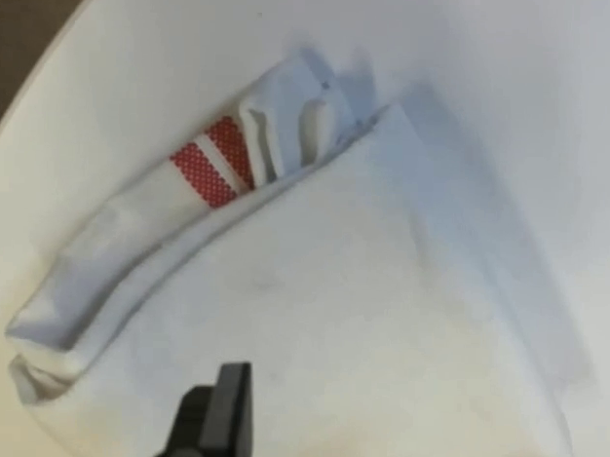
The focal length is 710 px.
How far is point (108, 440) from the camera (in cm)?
32.2
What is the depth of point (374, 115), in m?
0.251
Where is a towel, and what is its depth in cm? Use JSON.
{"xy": [328, 281], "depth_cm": 28.0}
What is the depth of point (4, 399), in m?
0.319
